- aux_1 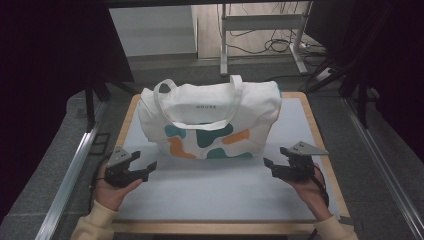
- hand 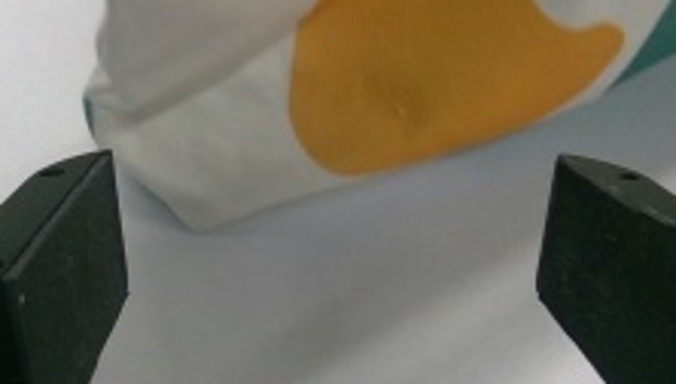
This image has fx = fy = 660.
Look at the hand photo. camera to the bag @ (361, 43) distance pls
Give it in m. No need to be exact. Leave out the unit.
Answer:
0.20
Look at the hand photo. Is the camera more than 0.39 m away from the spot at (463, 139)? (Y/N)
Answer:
N
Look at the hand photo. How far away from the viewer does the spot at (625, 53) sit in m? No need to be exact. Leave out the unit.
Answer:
0.25
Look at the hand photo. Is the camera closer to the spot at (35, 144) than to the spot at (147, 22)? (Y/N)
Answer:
N
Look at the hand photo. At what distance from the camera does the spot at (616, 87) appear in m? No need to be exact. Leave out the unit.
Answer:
0.30
